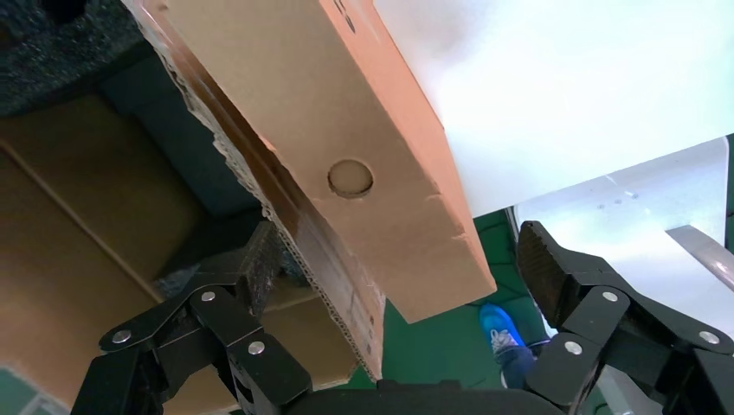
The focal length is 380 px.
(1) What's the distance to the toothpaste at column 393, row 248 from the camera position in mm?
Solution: not in view
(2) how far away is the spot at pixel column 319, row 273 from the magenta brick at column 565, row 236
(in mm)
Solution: not in this picture
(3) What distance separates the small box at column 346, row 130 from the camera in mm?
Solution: 147
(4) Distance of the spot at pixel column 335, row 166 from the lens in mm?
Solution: 155
